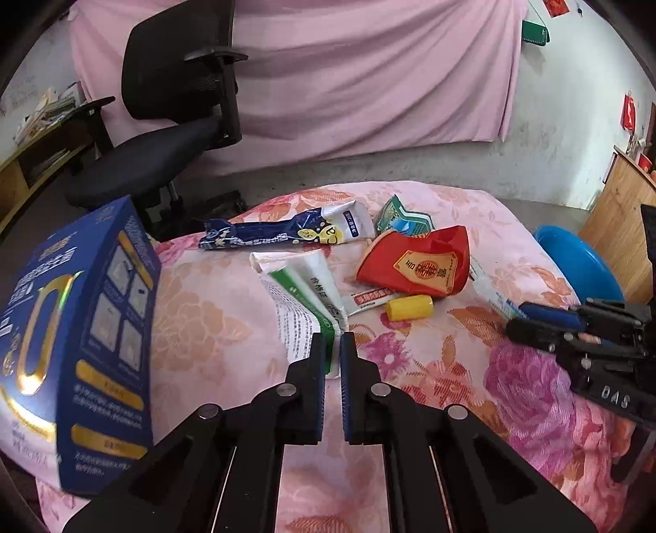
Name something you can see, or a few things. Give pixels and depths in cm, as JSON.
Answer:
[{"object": "white-and-green packet", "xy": [303, 303], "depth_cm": 12.2}]

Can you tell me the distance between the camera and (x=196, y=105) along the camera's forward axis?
1.910ft

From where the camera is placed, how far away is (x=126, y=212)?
4.82 inches

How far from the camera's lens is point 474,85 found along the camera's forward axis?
69.0cm

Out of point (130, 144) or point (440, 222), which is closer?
point (440, 222)

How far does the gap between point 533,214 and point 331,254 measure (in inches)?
66.84

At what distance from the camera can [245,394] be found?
11.1cm

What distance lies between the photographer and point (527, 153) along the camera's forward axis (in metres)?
1.019

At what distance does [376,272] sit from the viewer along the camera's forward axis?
16.6 centimetres

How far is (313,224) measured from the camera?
19.9cm

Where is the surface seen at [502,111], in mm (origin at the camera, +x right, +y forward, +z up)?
(804, 767, 765)

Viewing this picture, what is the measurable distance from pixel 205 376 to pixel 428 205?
0.270 meters

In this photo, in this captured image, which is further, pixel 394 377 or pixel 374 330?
pixel 374 330

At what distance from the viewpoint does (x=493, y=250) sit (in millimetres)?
220

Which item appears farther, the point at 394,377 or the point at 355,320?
the point at 355,320

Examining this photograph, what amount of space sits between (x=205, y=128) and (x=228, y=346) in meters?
0.547

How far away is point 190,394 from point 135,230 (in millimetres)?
115

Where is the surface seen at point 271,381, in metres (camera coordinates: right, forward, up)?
(-0.029, 0.117, -0.053)
